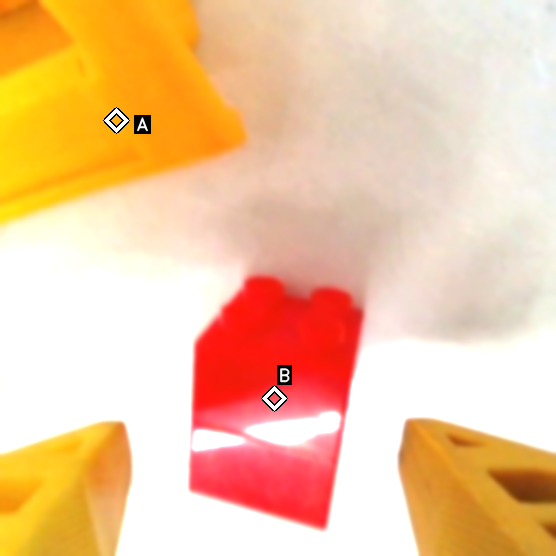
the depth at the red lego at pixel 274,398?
Approximately 3.6in
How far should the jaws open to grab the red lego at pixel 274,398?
Approximately 1.2in
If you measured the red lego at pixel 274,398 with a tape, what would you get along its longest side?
Approximately 2.0in
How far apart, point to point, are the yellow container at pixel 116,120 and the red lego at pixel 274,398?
Approximately 2.3in
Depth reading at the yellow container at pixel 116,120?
Approximately 2.8in
